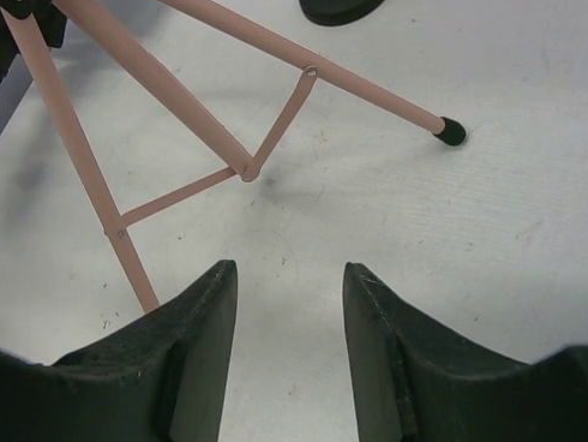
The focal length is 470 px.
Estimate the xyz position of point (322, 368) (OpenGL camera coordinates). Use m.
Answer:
(0.022, -0.115, -0.371)

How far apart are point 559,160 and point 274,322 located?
0.262 metres

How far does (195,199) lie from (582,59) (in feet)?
1.230

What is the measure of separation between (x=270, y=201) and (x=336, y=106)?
0.114 metres

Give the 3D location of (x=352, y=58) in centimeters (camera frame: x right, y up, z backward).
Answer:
(6.0, 16.7, -48.0)

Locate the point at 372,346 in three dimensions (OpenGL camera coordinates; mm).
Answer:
(16, -25, -95)

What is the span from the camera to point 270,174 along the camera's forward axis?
0.465 metres

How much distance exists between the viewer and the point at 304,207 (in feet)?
1.427

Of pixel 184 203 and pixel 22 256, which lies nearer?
pixel 184 203

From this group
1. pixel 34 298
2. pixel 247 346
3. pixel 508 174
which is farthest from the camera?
pixel 34 298

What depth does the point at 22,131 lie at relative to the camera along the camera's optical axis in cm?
67.5

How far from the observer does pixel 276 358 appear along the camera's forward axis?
1.277ft

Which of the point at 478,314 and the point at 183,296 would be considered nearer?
the point at 183,296

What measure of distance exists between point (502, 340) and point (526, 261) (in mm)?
60

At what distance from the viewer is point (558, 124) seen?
369 millimetres

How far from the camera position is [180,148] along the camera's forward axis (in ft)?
1.736

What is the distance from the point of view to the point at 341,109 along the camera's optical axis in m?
0.461

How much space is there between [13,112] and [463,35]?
683 mm

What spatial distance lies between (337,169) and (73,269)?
31.4 centimetres

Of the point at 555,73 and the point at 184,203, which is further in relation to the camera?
the point at 184,203

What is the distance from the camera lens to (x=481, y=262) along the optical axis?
0.353 m

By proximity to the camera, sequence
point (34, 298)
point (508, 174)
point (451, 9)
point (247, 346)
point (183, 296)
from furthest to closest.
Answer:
point (34, 298) → point (451, 9) → point (247, 346) → point (508, 174) → point (183, 296)

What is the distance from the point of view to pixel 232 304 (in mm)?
139
